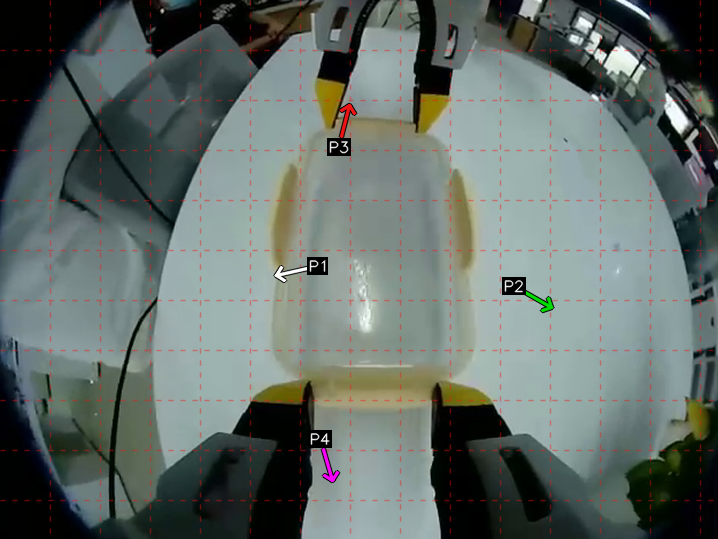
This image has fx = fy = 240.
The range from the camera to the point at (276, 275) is 20.3 centimetres.
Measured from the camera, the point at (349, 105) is 27.9 centimetres away.
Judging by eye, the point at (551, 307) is 18.5 centimetres from the camera.
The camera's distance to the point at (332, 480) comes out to 14.5 centimetres.
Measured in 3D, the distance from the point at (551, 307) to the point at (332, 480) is 26.0 centimetres.
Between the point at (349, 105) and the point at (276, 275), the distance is 24.9 centimetres.
